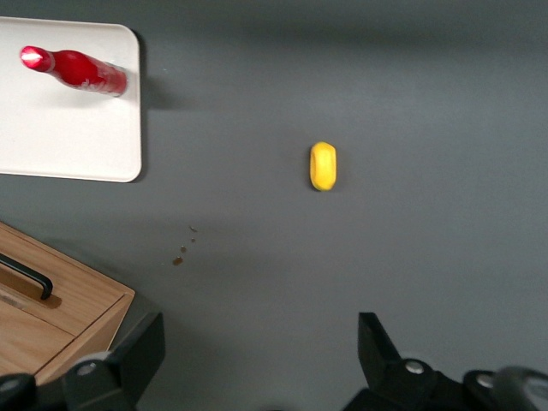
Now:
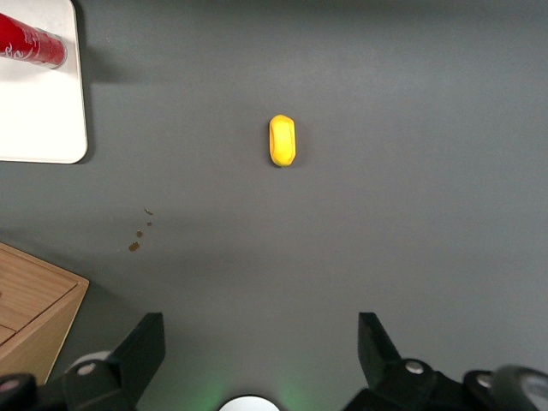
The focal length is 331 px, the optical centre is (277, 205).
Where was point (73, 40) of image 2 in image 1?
[135, 72]
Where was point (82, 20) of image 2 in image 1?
[144, 53]
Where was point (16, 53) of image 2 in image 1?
[90, 86]
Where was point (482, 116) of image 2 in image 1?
[524, 146]
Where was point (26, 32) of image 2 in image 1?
[99, 67]
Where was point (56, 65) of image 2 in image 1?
[119, 94]
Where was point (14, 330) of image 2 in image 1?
[73, 336]
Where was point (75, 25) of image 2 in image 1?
[138, 58]
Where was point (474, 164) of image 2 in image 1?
[515, 193]
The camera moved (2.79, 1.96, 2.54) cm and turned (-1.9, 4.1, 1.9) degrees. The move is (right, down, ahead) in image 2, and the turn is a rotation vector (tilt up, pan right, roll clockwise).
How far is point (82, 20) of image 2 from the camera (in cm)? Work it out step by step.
Match in image 1: (144, 53)
Lens distortion: small
Corrected for the turn = (144, 53) rotated by (1.9, -4.1, -1.9) degrees = (108, 39)
Disparity in x = 108 − 82 = 26 px
Pixels from centre = 108 − 277 = -169 px
Depth = (focal length × move right − pixels from centre × move ahead) ÷ disparity = (331 × 2.79 − (-169) × 2.54) ÷ 26 = (923.49 − (-429.26)) ÷ 26 = 1352.75 ÷ 26 = 52.0 cm
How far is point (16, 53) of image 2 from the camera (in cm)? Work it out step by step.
Match in image 1: (90, 86)
Lens distortion: small
Corrected for the turn = (90, 86) rotated by (1.9, -4.1, -1.9) degrees = (50, 75)
Disparity in x = 50 − 16 = 34 px
Pixels from centre = 50 − 277 = -227 px
Depth = (focal length × move right − pixels from centre × move ahead) ÷ disparity = (331 × 2.79 − (-227) × 2.54) ÷ 34 = (923.49 − (-576.58)) ÷ 34 = 1500.07 ÷ 34 = 44.1 cm
